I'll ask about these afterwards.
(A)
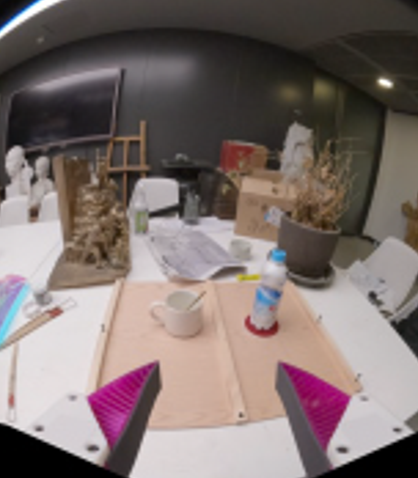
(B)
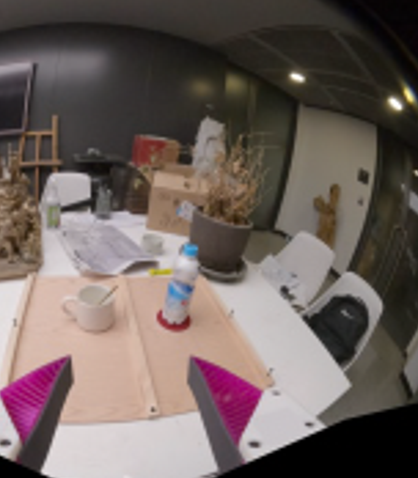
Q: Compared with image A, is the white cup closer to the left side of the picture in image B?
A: Yes
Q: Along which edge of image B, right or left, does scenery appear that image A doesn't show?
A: Right
